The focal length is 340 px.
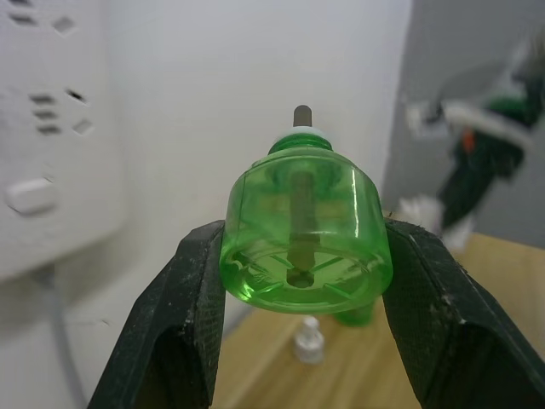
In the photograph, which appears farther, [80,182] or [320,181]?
[80,182]

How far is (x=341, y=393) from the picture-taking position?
32.5cm

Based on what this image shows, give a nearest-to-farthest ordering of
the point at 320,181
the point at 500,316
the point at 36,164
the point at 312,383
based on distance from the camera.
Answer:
1. the point at 500,316
2. the point at 320,181
3. the point at 36,164
4. the point at 312,383

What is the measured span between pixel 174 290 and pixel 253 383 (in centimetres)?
31.3

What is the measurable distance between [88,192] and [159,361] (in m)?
0.133

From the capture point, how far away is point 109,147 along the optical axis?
0.171 meters

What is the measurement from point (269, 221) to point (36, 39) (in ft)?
0.418

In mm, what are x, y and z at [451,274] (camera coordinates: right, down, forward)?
(37, 14, 66)

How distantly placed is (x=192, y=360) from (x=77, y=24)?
15.0 centimetres

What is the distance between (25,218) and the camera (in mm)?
145

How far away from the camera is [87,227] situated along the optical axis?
0.171 meters

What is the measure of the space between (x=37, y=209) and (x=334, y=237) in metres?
0.140

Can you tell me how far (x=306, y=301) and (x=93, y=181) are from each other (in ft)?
0.425

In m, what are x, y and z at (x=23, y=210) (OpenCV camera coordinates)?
(-0.105, 0.003, 0.143)

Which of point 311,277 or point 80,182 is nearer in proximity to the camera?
point 311,277

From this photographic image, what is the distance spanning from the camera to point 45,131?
143 millimetres

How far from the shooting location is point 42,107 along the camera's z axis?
0.458 ft

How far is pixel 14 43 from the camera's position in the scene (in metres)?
0.127

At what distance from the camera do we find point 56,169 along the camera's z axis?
0.151 meters

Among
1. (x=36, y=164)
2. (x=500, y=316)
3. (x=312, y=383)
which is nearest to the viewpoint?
(x=500, y=316)

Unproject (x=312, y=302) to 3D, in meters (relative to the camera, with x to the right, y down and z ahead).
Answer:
(0.012, 0.027, 0.091)

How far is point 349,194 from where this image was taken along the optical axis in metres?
0.082
